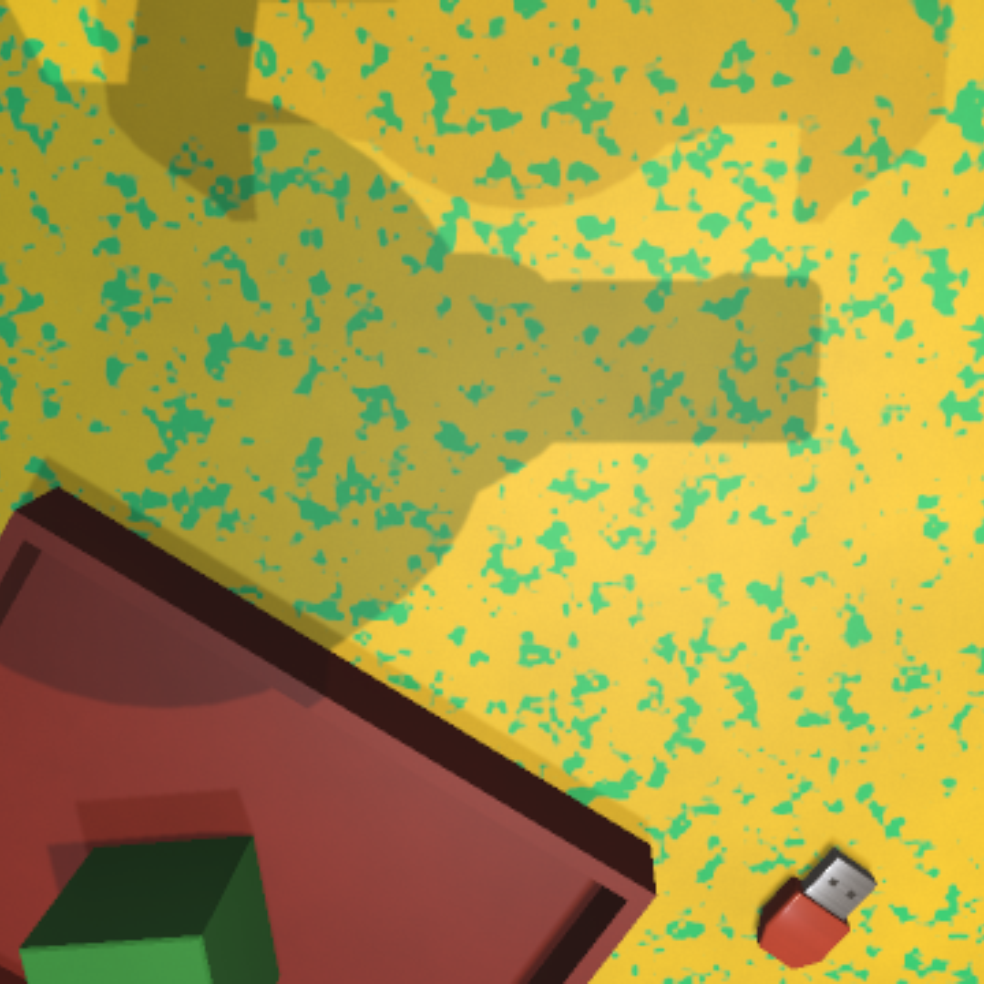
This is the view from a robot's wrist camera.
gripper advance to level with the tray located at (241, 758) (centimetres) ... 12.6
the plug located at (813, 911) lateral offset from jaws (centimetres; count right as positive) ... 6.6
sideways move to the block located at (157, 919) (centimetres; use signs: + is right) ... -7.8
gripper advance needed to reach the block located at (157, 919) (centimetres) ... 9.2
